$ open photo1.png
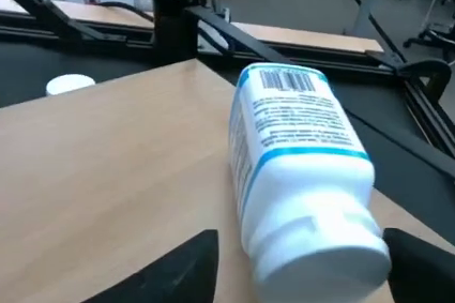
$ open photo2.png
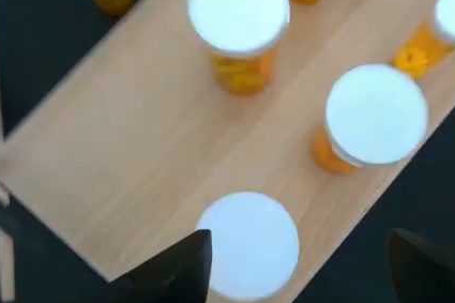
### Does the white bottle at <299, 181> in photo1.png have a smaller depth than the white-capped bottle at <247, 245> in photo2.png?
Yes

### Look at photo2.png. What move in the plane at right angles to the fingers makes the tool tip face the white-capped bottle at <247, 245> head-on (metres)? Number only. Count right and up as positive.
[-0.018, -0.019]

